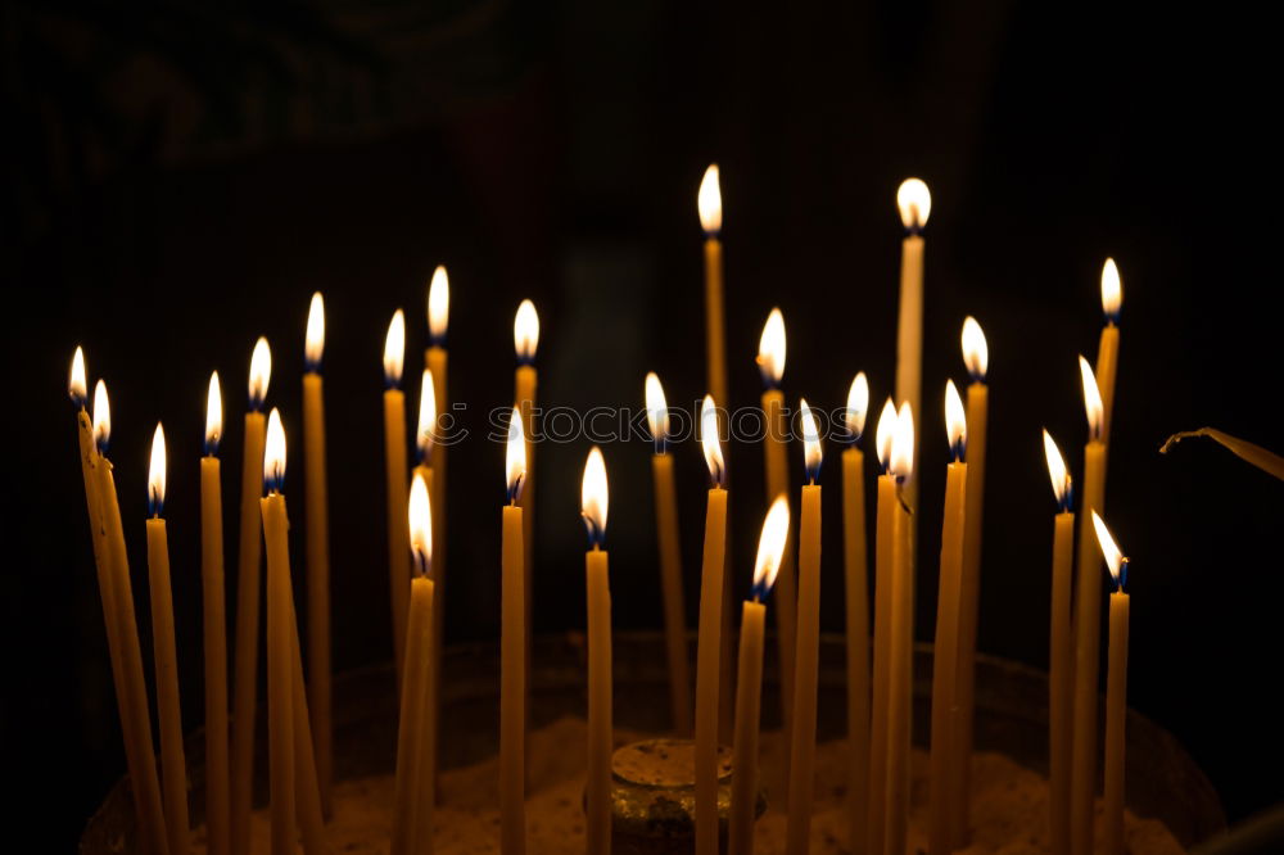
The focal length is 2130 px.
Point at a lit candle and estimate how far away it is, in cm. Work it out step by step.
Pixel: (968, 571)
Opposite edges: (961, 845), (972, 317)
Size in pixels = sqrt((972 - 961)^2 + (845 - 317)^2) = 528 px
Actual size: about 19.0 cm
Depth = focal length * actual size / size in pixels = 2130 * 19.0 / 528 = 76.6 cm
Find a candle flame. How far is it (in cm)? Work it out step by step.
Pixel: (771, 547)
Opposite edges: (759, 600), (782, 493)
Size in pixels = sqrt((782 - 759)^2 + (600 - 493)^2) = 109 px
Actual size: about 3.3 cm
Depth = focal length * actual size / size in pixels = 2130 * 3.3 / 109 = 64.5 cm
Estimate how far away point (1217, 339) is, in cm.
97.2
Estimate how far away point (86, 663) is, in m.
0.99
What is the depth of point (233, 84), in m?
1.01
